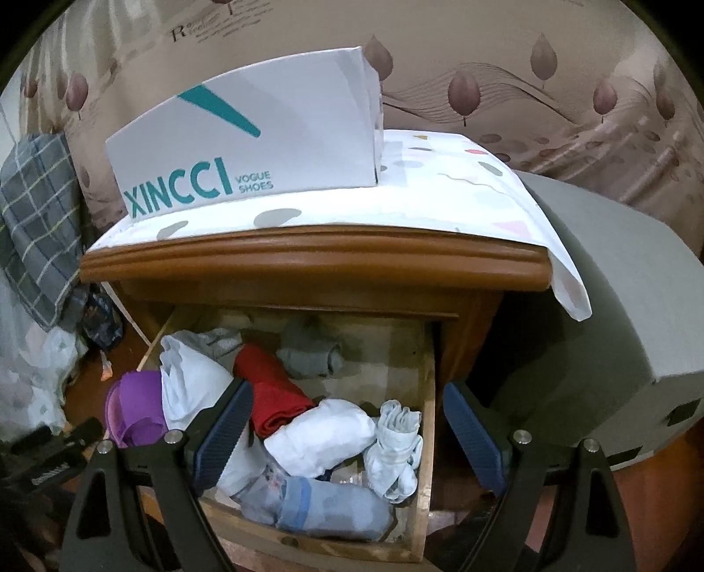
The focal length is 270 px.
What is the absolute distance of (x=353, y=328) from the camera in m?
0.369

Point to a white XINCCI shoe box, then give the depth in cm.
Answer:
(247, 145), 17.4 cm

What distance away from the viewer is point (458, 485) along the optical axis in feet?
1.313

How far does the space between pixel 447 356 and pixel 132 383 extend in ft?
1.103

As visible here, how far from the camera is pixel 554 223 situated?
0.230m

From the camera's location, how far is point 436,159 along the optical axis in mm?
256

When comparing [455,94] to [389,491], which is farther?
[455,94]

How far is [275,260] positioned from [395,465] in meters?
0.173

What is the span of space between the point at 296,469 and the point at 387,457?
0.260 ft

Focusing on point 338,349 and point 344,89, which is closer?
point 344,89

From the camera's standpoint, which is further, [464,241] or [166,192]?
[166,192]

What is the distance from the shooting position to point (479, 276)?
0.135 m

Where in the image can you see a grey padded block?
(616,317)

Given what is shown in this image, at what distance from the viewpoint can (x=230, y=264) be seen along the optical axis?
0.160 m

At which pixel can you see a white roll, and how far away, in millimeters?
(326, 434), 213 millimeters

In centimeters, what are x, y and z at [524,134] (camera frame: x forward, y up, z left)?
(34.6, 31.3, -32.7)

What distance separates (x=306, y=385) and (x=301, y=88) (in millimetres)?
301

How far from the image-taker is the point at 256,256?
0.514 feet

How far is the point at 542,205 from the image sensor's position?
0.256m

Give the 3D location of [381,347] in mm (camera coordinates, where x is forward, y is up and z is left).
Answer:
(346, -56, -44)
